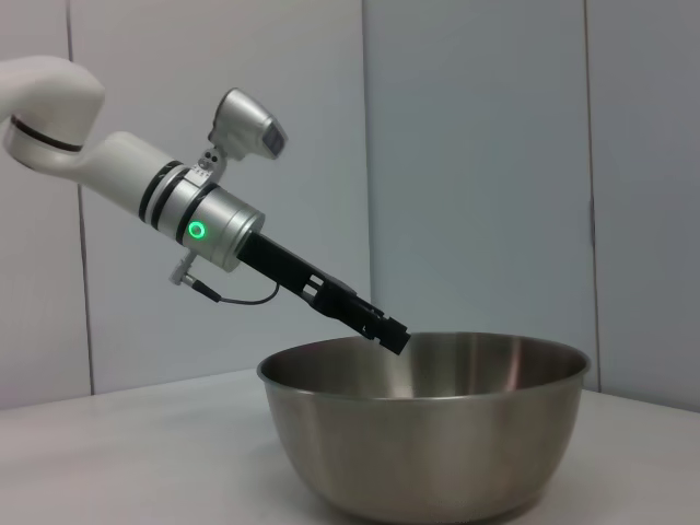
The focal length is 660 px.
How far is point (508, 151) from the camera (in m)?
0.790
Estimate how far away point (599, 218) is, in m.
0.693
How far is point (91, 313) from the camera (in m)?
0.792
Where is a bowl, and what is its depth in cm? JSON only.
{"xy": [448, 431], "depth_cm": 35.1}
